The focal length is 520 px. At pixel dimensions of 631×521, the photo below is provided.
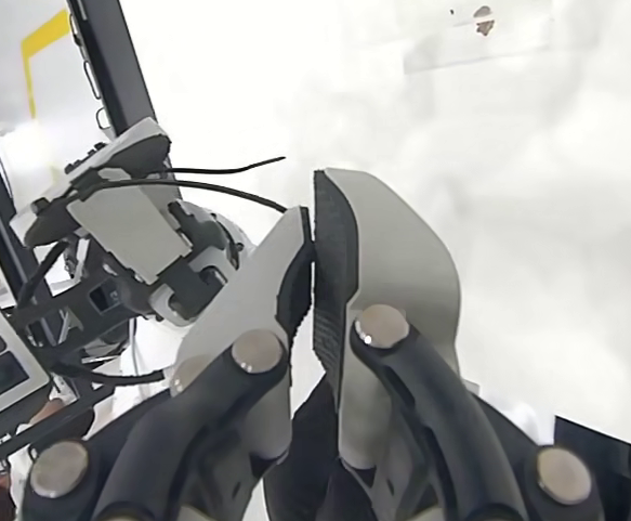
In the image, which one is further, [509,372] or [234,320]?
[509,372]

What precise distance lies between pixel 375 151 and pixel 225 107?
6.86 inches

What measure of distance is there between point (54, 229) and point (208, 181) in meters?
0.369

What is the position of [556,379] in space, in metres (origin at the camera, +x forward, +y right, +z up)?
(0.325, 0.144, -0.073)

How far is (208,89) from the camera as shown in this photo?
468 mm

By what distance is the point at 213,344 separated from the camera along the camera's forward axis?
0.304 ft

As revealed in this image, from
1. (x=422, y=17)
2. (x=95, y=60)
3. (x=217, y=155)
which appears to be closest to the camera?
(x=422, y=17)

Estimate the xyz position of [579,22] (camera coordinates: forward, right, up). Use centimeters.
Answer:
(21.8, 11.9, 10.5)

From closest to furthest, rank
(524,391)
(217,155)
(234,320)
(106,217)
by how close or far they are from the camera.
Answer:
1. (234,320)
2. (106,217)
3. (524,391)
4. (217,155)

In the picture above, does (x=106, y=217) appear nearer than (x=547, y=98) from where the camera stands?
Yes

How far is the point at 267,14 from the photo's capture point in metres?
0.367

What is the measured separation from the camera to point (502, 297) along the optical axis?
1.076 feet

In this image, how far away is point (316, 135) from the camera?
1.273 ft

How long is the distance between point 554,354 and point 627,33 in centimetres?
18.9

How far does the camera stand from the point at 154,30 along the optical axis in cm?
49.3

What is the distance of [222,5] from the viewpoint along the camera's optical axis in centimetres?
40.1

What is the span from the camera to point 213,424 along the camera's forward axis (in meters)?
0.077

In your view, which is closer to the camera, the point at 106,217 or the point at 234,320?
the point at 234,320

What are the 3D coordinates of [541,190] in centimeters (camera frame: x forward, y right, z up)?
(27.4, 12.0, 3.5)

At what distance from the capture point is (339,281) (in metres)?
0.105

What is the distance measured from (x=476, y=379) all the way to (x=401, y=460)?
0.316m

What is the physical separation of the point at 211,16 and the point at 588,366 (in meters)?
0.377
